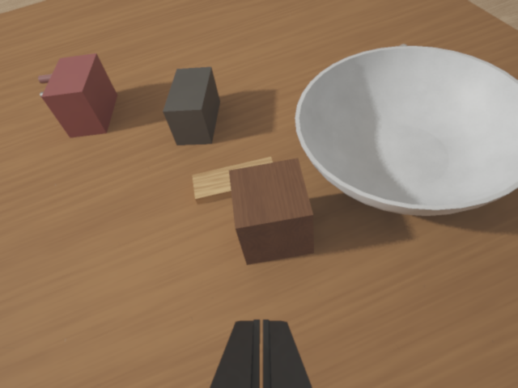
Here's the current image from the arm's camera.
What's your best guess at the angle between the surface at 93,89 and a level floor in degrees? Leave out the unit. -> 90
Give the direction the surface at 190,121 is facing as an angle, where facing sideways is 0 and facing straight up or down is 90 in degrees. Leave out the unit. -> 0
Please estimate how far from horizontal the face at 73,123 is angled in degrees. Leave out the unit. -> 90
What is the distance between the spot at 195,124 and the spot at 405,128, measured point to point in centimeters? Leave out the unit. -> 18.3
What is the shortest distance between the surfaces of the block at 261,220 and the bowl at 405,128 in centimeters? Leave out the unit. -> 0.7
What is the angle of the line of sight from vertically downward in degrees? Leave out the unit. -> 38
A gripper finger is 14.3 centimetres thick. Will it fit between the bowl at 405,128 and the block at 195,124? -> No
